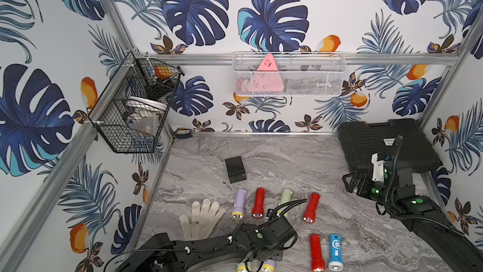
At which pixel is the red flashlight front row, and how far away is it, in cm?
(319, 264), 83.6 cm
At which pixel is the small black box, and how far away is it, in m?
(235, 166), 1.072 m
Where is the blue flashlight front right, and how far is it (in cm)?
(335, 263), 82.3 cm
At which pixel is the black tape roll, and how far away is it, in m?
(182, 132), 1.241 m
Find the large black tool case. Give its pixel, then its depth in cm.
(415, 149), 111.3 cm
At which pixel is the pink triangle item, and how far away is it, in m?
(267, 78), 0.921 m
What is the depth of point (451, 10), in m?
0.84
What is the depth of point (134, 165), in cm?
99.9
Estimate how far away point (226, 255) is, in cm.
53.1
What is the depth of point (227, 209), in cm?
98.7
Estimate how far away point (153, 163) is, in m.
1.14
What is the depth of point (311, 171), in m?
1.11
